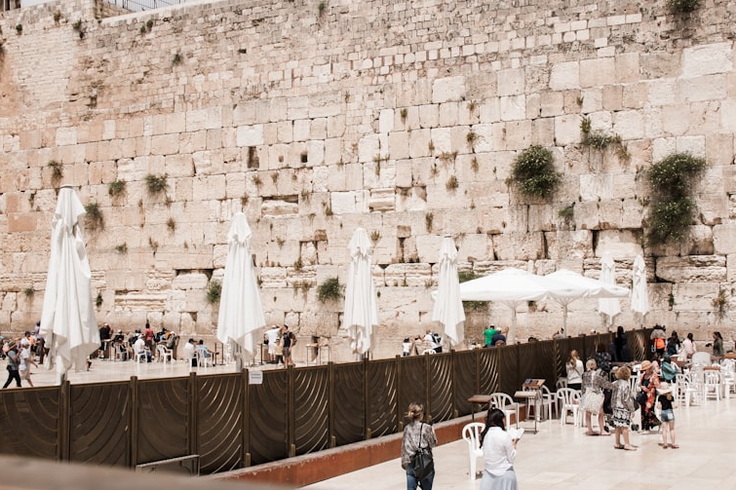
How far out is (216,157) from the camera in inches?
856

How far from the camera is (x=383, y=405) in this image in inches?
407

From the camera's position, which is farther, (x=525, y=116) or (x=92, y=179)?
(x=92, y=179)

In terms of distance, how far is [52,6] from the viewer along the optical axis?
24.0 metres

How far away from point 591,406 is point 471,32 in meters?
10.3

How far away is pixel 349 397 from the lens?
9.80 metres

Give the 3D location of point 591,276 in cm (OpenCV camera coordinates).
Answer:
(428, 60, 1794)

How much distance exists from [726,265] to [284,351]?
28.8 ft

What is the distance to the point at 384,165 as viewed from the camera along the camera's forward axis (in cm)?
1994

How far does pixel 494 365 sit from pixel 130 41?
1446cm

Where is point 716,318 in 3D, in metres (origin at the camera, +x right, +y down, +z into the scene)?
(6.33, 1.33, 16.93)

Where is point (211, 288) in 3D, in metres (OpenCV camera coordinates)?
(-3.53, 0.99, 21.40)

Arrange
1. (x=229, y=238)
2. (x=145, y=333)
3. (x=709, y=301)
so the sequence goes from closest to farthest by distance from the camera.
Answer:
(x=229, y=238) < (x=709, y=301) < (x=145, y=333)

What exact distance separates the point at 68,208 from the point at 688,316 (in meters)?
11.5

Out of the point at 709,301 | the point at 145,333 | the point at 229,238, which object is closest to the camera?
the point at 229,238

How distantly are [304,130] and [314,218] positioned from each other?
6.53ft

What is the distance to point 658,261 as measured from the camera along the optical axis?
17534 millimetres

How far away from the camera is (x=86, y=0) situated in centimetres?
2362

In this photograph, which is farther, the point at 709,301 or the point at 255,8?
the point at 255,8

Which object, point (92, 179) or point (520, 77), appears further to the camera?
point (92, 179)

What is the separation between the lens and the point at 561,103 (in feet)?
60.6

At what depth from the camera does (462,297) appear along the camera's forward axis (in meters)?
14.3

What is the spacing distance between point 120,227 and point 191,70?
4103mm
